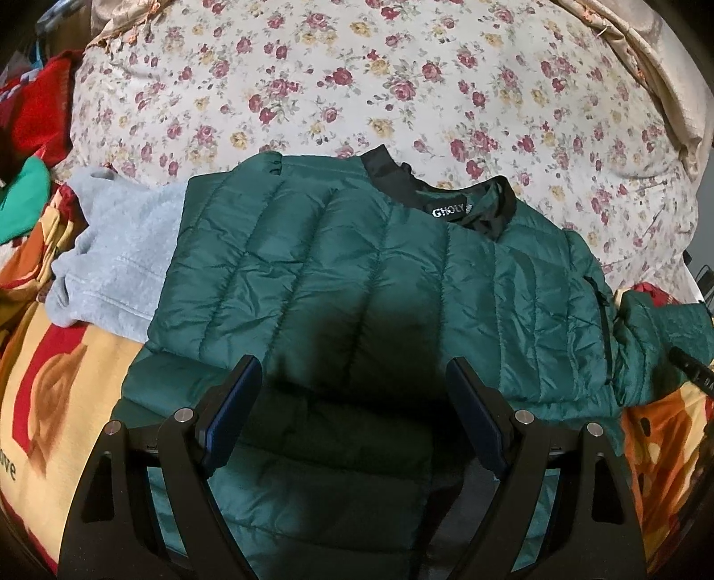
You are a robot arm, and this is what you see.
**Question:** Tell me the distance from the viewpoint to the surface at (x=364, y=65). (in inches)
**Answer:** 9.6in

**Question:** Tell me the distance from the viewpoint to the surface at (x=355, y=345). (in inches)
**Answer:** 6.3in

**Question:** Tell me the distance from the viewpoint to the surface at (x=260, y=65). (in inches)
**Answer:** 9.8in

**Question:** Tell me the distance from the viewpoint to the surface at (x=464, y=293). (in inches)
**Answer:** 7.4in

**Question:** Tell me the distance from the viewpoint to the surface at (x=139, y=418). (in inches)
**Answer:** 4.7in

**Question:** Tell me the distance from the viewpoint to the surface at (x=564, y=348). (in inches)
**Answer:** 7.5in

